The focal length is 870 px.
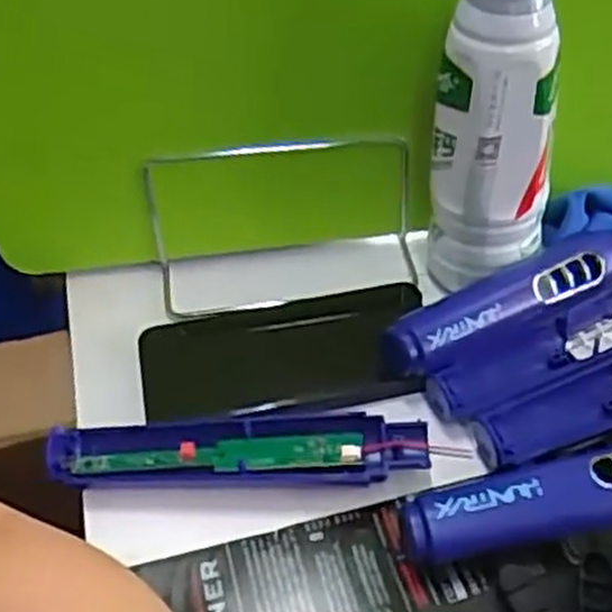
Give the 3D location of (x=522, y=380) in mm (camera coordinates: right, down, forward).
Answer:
(111, 38, 440)

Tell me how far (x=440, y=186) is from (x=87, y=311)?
0.207 meters

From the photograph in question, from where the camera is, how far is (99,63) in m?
0.470

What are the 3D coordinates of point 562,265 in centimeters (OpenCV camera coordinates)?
(14.2, -2.2, 47.5)

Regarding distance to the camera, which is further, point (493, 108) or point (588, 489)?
point (493, 108)

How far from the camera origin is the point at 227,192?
0.581 meters

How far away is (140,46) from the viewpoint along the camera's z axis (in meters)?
0.454

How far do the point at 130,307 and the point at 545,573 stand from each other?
0.269m

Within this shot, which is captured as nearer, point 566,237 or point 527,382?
point 527,382

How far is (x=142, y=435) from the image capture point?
423mm

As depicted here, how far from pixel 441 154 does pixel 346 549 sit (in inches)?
8.10

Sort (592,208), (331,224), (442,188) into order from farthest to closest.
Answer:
(331,224)
(592,208)
(442,188)

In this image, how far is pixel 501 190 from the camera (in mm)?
442

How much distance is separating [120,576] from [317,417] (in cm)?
12.5

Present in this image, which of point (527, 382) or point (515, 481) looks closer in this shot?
point (515, 481)

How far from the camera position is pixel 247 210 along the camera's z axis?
59.3 cm

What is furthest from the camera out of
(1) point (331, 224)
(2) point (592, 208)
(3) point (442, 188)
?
(1) point (331, 224)

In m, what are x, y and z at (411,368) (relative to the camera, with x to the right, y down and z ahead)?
(0.054, 0.032, 0.443)

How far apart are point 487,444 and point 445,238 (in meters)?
0.124

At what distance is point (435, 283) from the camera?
524 mm

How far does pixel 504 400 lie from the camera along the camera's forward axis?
0.430 metres

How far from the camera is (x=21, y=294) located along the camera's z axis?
1.394 metres

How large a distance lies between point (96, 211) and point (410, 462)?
0.793 feet
